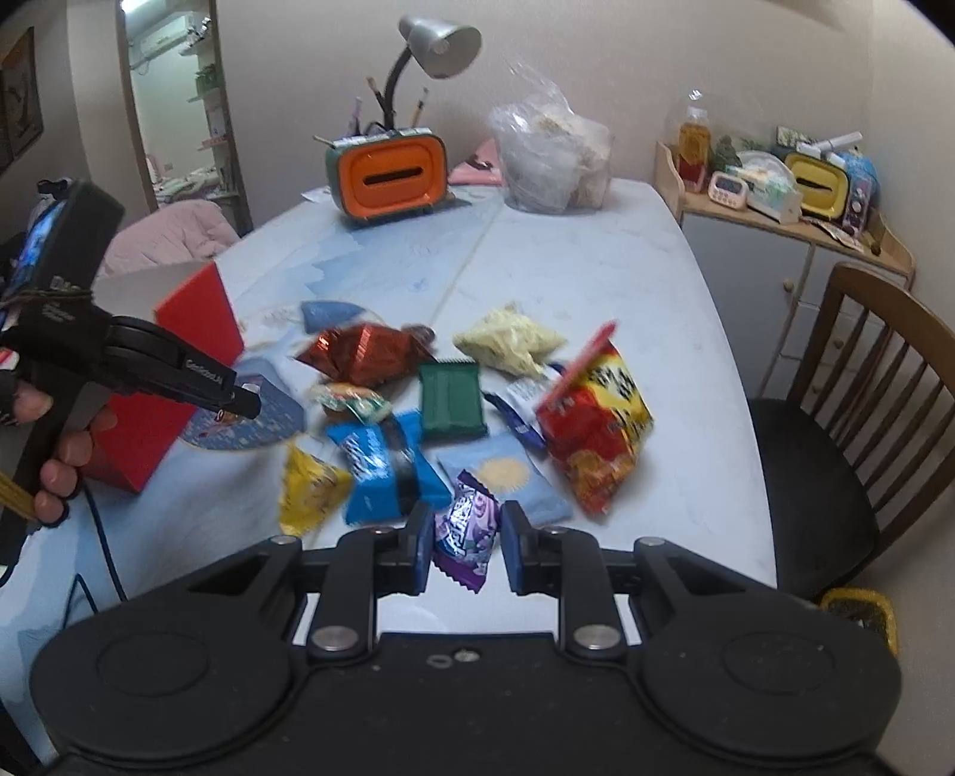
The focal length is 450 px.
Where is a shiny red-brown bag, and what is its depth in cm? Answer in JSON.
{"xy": [363, 352], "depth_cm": 33.0}
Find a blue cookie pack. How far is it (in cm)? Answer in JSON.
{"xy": [388, 472], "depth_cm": 26.4}
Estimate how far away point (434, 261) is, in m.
0.559
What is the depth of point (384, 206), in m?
0.672
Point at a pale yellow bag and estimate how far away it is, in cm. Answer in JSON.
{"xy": [513, 339], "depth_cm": 34.5}
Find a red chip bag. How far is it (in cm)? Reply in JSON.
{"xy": [597, 424], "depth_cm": 25.3}
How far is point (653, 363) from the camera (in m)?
0.380
